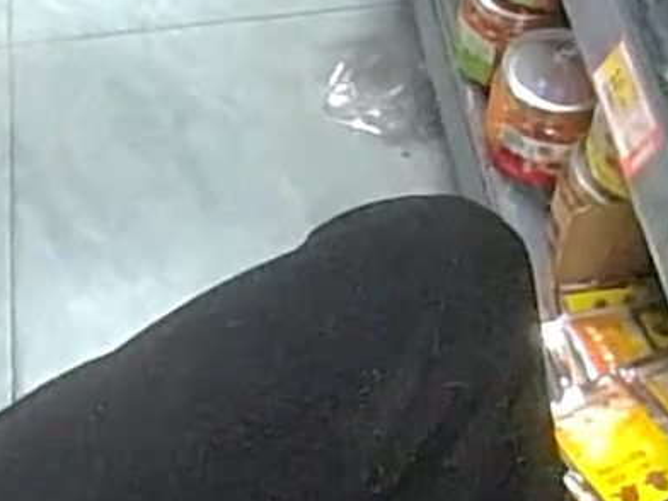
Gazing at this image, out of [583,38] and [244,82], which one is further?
[244,82]

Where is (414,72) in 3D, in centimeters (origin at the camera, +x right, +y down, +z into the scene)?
(9.1, -19.9, 124.7)

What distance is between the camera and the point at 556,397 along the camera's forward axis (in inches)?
32.13

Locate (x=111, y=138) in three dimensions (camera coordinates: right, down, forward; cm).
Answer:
(-25.3, -12.6, 125.9)

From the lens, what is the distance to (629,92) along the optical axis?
71.4 cm

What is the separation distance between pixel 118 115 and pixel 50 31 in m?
0.17

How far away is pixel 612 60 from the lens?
727 millimetres

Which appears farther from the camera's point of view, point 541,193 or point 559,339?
point 541,193

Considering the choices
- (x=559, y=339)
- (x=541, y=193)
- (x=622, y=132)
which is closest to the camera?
(x=622, y=132)

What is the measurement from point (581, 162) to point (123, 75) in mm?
636

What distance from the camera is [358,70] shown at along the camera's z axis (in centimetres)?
128.9

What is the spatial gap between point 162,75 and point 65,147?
0.494ft

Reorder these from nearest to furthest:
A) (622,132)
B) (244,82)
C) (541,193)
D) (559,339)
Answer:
(622,132)
(559,339)
(541,193)
(244,82)

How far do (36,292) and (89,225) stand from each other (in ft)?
0.30

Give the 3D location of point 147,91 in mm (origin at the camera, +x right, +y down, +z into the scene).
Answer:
(-219, -186, 1307)

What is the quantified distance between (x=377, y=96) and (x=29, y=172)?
0.41 metres

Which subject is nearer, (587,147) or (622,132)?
(622,132)

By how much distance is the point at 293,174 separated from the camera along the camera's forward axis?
1.21 m

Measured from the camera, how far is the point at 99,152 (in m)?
1.25

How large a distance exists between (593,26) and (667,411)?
0.32 m

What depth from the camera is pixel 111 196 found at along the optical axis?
1.22 metres

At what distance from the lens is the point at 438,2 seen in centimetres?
108.6

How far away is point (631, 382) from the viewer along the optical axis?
808 mm
